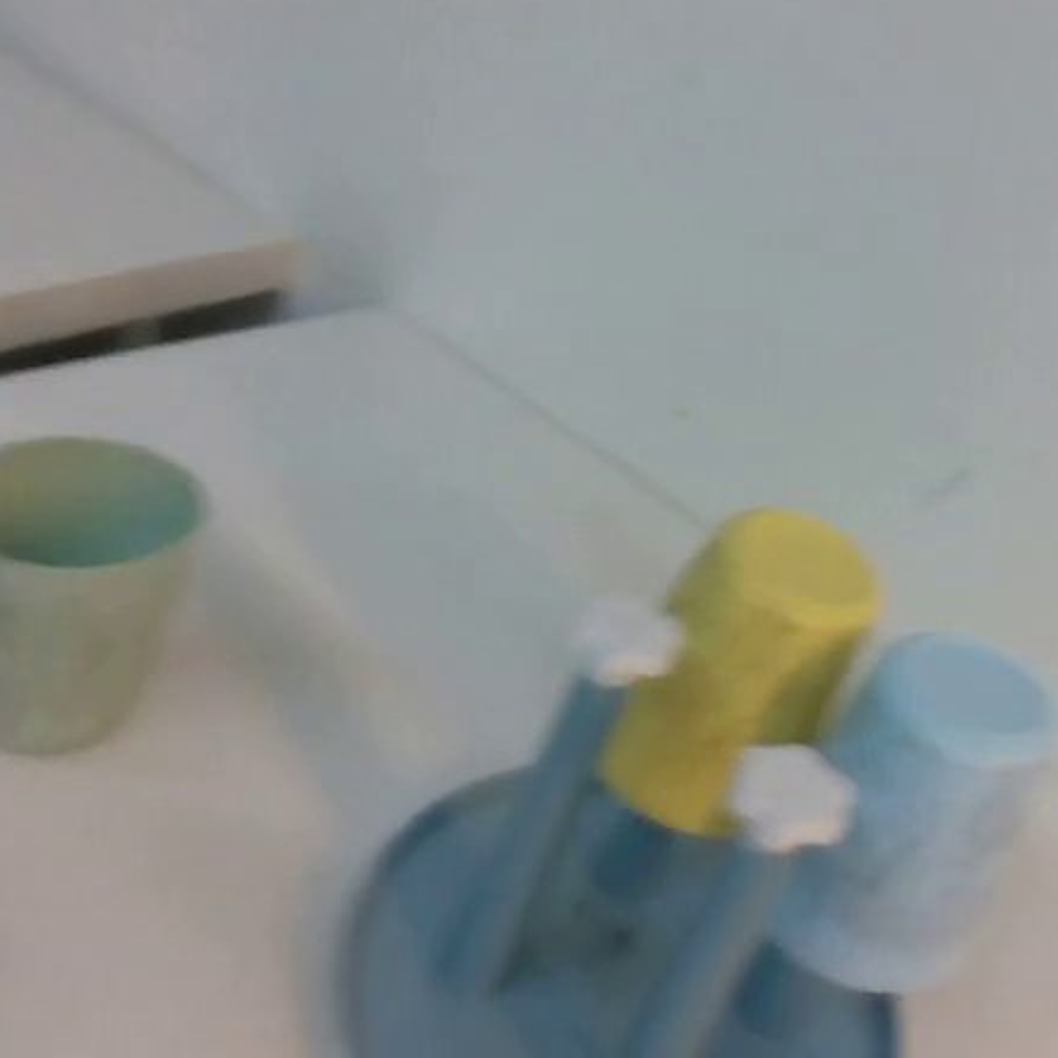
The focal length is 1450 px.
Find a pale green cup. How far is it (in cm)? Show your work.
Pixel: (73, 531)
Edge pixels: (73, 437), (81, 744)
Span in the image = √((81 - 73)² + (744 - 437)²) = 307 px
Real span ≈ 10.4 cm
Distance = focal length · real span / span in the image = 1450 · 10.4 / 307 = 49.1 cm
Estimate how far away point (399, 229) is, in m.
0.814
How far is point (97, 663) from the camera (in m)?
0.481
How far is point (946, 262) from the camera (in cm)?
62.4
